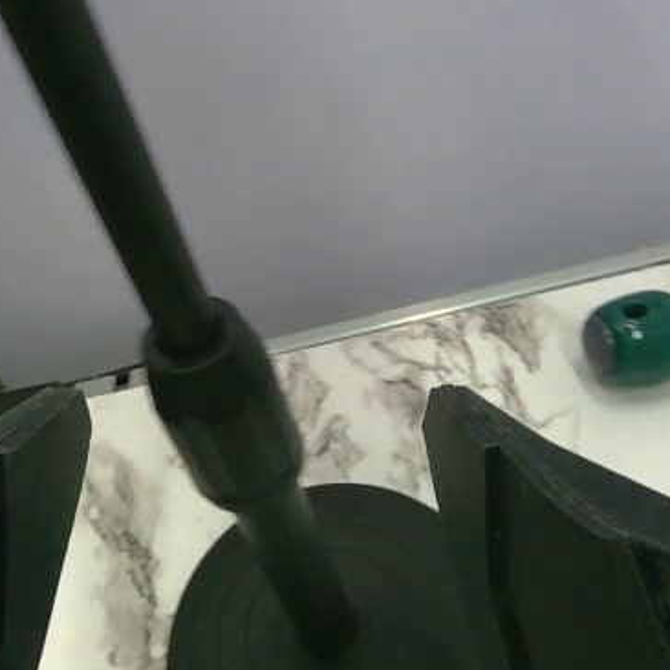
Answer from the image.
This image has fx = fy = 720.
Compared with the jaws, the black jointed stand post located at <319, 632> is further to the right in the image.
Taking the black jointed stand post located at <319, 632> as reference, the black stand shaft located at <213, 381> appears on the left side in the photo.
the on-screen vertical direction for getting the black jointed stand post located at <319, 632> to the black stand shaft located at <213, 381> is up
